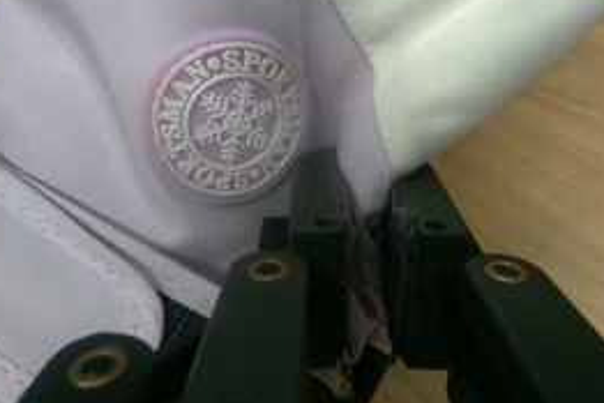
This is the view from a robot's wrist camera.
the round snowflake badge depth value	0.087 metres.
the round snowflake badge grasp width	0.028 metres.
